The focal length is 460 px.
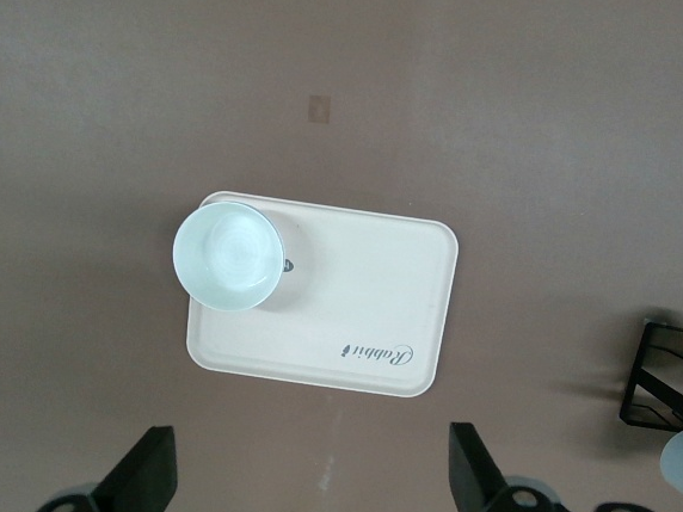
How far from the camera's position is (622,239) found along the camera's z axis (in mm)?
543

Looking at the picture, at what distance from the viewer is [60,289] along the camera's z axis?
0.571 meters

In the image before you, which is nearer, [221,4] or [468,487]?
[468,487]

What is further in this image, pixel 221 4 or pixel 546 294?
pixel 546 294

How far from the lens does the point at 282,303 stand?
565mm

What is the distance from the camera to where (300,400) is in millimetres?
587

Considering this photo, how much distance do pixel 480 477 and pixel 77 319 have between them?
23.24 inches

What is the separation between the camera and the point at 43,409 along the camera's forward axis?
599 mm

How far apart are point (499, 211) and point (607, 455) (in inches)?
13.78

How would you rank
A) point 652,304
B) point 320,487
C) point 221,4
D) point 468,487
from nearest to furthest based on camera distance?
1. point 468,487
2. point 221,4
3. point 652,304
4. point 320,487

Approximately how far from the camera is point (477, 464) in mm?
121

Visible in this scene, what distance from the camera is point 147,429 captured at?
1.967 feet

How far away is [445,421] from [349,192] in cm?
31.5

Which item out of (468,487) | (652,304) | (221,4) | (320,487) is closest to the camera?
(468,487)

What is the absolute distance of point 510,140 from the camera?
52.7 cm

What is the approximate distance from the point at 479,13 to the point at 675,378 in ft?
1.637

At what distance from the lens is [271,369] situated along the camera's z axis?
1.902 ft

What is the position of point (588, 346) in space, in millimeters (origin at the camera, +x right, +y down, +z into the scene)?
(305, 112, 566)

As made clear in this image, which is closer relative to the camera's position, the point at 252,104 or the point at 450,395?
the point at 252,104

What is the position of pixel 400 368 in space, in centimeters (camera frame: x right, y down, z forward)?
(7.4, 14.0, 57.5)

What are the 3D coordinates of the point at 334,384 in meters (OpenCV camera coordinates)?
(-0.008, 0.162, 0.580)

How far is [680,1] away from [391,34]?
31.3cm

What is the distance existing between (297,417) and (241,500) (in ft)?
0.475
